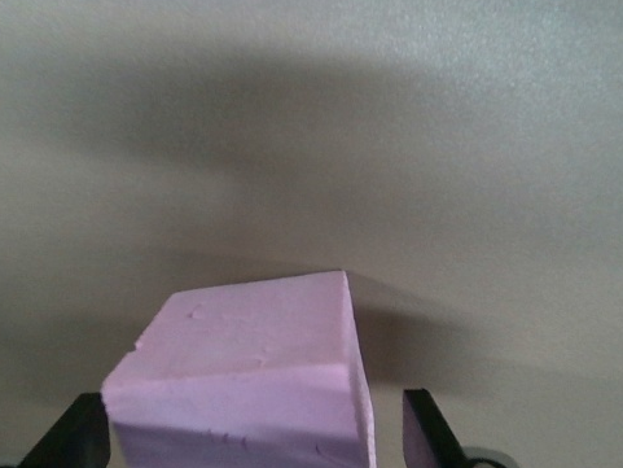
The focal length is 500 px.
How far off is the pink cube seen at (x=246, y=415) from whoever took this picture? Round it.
about 0.12m
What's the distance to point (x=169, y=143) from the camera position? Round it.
about 0.16m
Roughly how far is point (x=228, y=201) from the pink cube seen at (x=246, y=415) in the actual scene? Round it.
about 0.07m
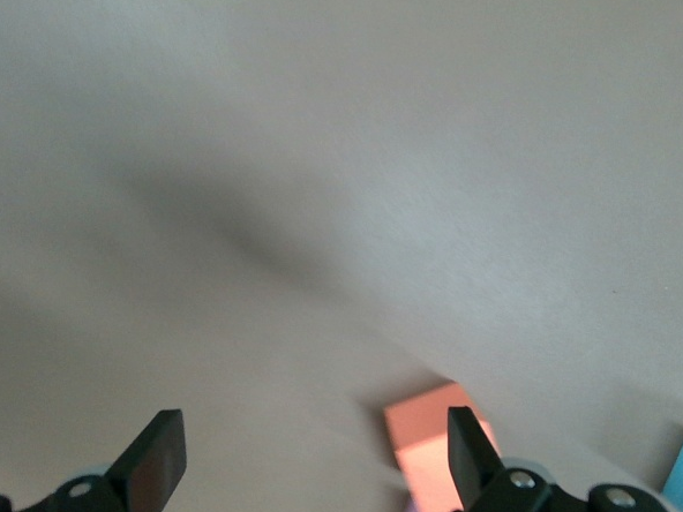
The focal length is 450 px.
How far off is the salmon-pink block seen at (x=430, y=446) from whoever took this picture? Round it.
about 0.28m
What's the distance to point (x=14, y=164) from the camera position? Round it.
about 0.31m
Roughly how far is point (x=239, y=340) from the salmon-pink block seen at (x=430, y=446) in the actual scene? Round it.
about 0.15m
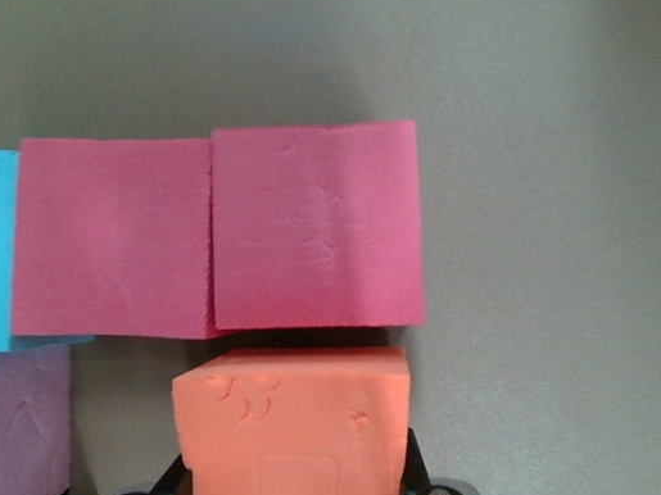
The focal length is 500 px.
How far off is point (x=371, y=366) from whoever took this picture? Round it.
about 0.13m
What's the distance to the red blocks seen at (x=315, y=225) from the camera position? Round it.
about 0.14m
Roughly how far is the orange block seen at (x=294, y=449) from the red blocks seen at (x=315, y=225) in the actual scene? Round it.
about 0.06m
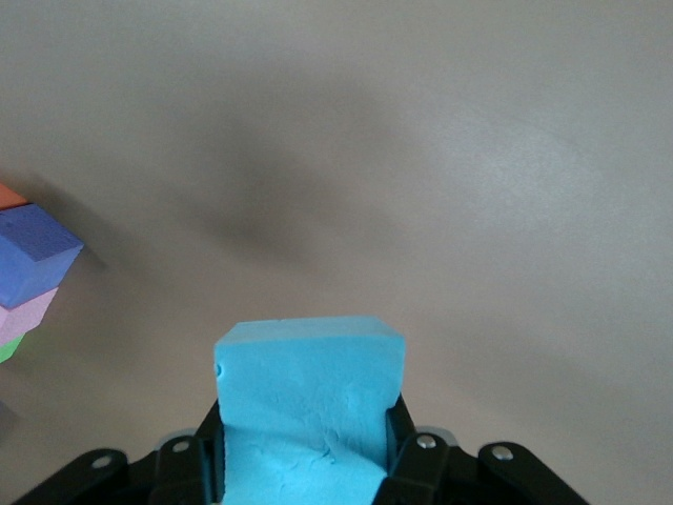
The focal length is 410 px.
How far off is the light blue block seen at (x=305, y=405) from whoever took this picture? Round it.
about 0.13m
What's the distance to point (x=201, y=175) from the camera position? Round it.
about 0.36m
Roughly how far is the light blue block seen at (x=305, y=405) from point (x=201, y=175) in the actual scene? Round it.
about 0.28m
